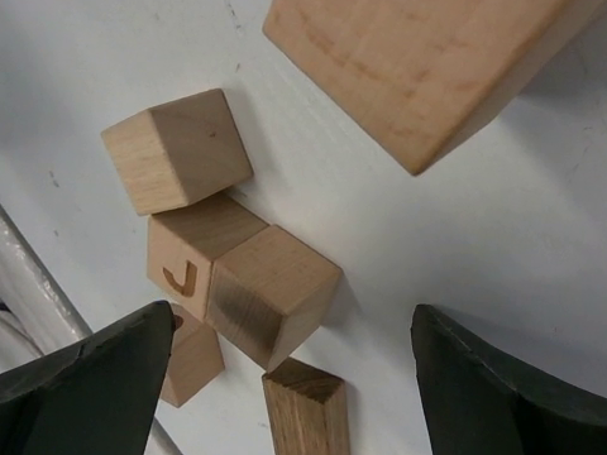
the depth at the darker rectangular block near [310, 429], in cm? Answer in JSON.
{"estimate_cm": 18.4}
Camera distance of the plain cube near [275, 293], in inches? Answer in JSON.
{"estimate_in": 5.7}
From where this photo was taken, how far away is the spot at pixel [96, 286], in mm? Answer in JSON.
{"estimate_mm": 281}
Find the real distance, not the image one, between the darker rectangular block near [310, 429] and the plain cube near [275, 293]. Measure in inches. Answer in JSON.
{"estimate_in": 2.8}
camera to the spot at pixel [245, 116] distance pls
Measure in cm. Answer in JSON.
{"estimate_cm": 15.9}
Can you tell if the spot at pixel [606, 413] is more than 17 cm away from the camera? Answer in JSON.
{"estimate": false}
